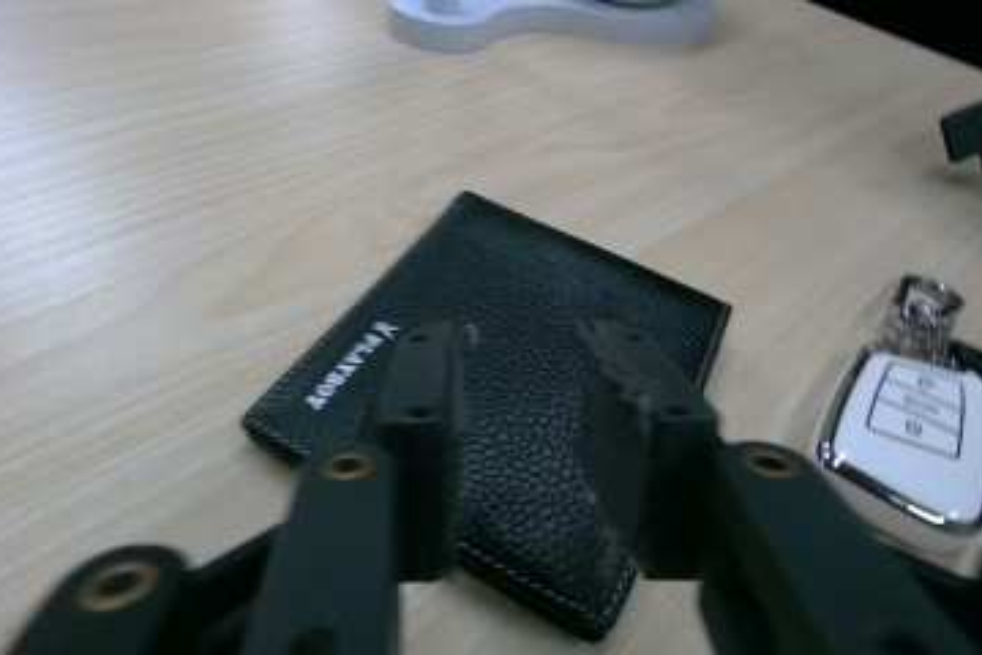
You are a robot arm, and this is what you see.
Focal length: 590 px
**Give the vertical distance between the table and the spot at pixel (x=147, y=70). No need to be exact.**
Approximately 0 millimetres

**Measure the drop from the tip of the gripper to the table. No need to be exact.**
Approximately 50 millimetres

